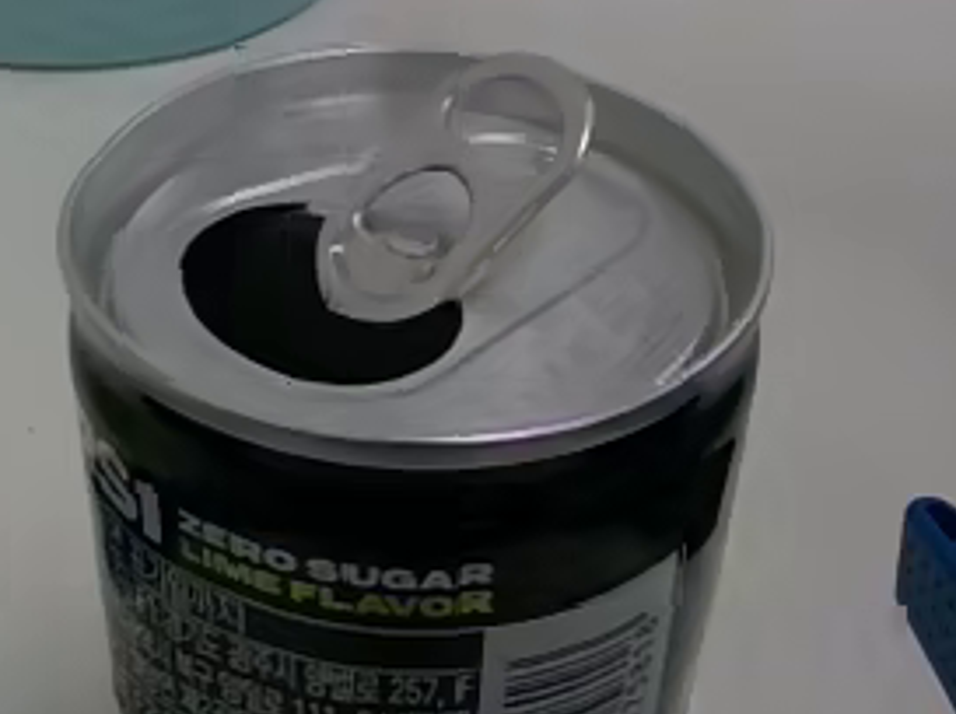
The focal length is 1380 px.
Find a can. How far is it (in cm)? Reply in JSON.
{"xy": [414, 628], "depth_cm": 9.1}
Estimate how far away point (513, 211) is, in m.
0.10
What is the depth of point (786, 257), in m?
0.28
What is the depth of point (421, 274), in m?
0.10
